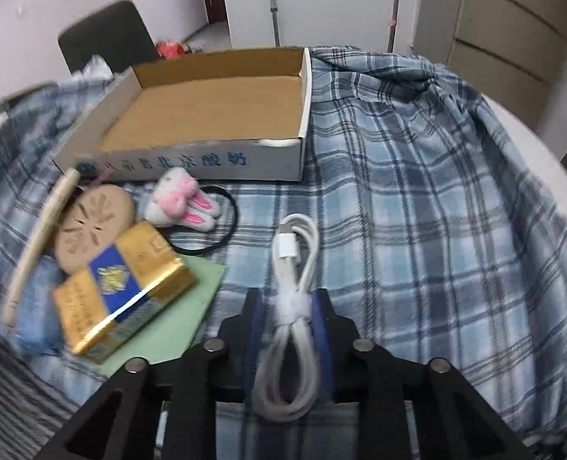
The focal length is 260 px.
**What distance is there between the blue plaid cloth near <432, 209> and the green sheet near <182, 306>? (in centimetres)**
about 18.2 cm

**Distance, the open cardboard box near <217, 115> to pixel <275, 416>? (in centimetres)**
about 25.4 cm

**So how far away from us is the green sheet near <182, 306> in this picture? (in centimetres)**
about 13.7 cm

**How far is the open cardboard box near <217, 115> from where the picture was taken? (in centimetres)**
about 23.8 cm

**How far is the blue plaid cloth near <432, 209> from me, looking through this camera? (in centimetres)**
about 17.0 cm

